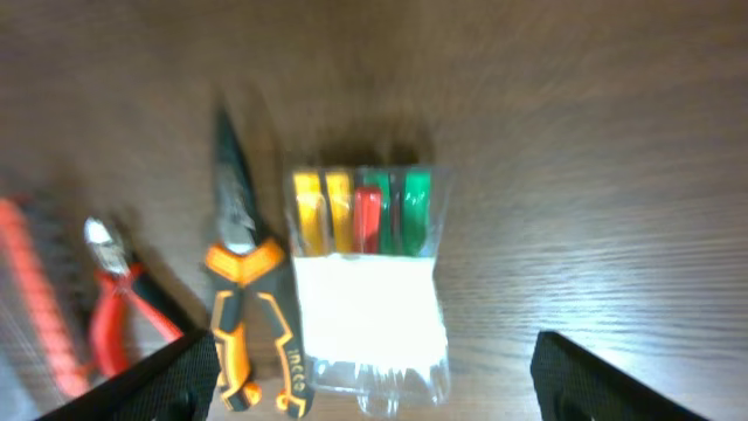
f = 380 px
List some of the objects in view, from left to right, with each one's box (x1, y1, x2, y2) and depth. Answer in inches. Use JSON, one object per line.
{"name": "red pliers", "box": [84, 218, 195, 378], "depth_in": 8.1}
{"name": "orange and black pliers", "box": [205, 110, 313, 417], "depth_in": 7.1}
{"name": "clear plastic screwdriver case", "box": [286, 167, 450, 417], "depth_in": 6.5}

